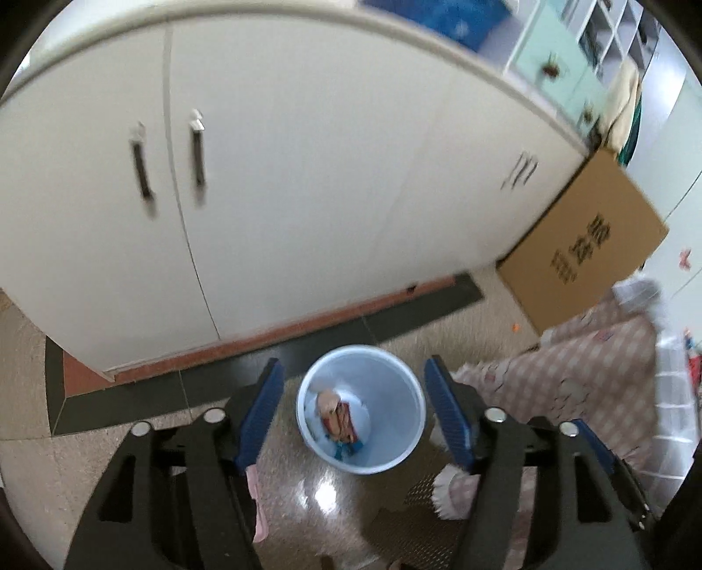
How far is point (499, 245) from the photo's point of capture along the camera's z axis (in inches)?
39.82

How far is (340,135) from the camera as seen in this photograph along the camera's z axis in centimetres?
32.2

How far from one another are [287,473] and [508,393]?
55.5 centimetres

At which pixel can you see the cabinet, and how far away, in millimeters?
[306,197], 397 millimeters

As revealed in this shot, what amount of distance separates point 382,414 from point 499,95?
2.476 feet

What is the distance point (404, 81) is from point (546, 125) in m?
0.46

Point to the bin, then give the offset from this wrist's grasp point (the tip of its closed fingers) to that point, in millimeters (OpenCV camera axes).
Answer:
(397, 456), offset (81, 268, 297)

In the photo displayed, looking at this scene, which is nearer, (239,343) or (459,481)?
(459,481)

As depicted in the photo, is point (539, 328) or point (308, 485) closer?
point (308, 485)

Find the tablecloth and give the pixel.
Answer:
(592, 373)

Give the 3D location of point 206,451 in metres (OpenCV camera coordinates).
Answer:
(-0.043, 0.046, 0.060)

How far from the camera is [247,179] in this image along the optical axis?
0.32 metres

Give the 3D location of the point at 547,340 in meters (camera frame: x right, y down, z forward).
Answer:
(0.387, 0.095, 0.430)

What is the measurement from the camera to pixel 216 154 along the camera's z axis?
0.26 meters

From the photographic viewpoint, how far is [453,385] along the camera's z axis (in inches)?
3.62

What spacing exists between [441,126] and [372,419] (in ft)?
2.30

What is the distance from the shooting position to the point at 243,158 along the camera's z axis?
0.944 feet

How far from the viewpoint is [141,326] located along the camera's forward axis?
17.39 inches

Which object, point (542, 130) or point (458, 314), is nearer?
point (542, 130)

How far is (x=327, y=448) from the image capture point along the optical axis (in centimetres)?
59.6
